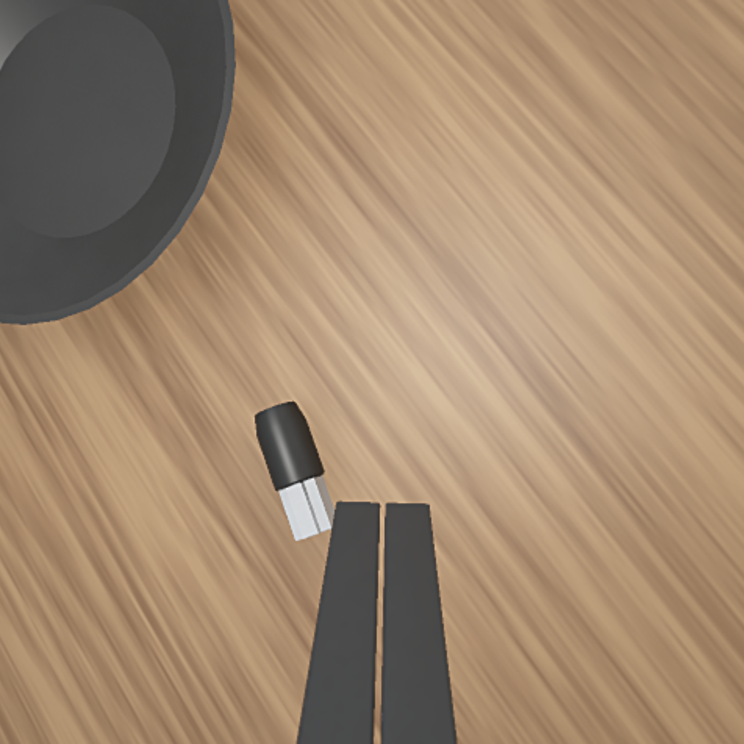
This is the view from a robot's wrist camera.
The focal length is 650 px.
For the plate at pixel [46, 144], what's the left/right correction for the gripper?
Left 4.7 inches.

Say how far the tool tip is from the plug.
Approximately 2.1 inches.

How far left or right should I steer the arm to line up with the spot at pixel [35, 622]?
Left 4.7 inches.

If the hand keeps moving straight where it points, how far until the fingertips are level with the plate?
Approximately 5.2 inches.

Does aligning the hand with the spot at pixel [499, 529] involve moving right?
Yes.

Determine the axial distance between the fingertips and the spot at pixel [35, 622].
Approximately 1.7 inches.

